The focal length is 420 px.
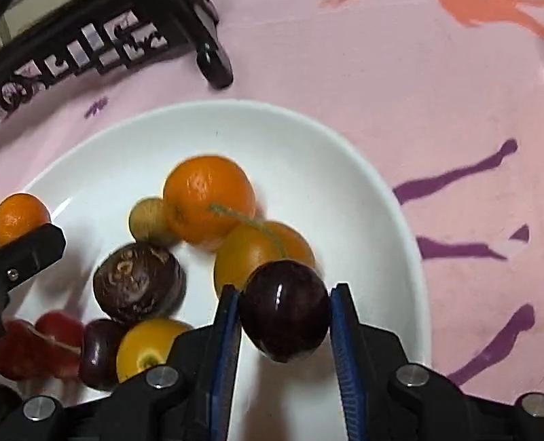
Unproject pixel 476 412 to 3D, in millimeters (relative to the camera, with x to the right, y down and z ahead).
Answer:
(41, 40, 71)

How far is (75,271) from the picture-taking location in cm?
21.5

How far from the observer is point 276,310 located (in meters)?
0.111

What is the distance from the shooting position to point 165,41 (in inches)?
13.03

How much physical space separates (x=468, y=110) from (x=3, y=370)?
0.267m

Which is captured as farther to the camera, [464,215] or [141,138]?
[141,138]

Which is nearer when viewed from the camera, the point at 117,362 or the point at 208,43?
the point at 117,362

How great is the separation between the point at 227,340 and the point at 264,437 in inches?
2.46

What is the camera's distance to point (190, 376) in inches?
3.26

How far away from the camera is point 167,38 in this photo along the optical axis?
32.6 cm

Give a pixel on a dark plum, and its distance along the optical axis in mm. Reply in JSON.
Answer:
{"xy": [284, 308], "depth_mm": 111}

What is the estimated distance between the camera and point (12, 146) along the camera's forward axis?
360 mm

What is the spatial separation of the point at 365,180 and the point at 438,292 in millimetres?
51

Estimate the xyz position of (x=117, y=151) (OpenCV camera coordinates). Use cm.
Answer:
(-9.2, -4.0, 23.4)

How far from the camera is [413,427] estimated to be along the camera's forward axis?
6.8cm

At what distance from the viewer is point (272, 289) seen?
11.3cm

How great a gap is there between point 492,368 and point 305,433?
0.226 feet

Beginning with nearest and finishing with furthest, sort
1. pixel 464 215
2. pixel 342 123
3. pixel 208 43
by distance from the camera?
pixel 464 215
pixel 342 123
pixel 208 43
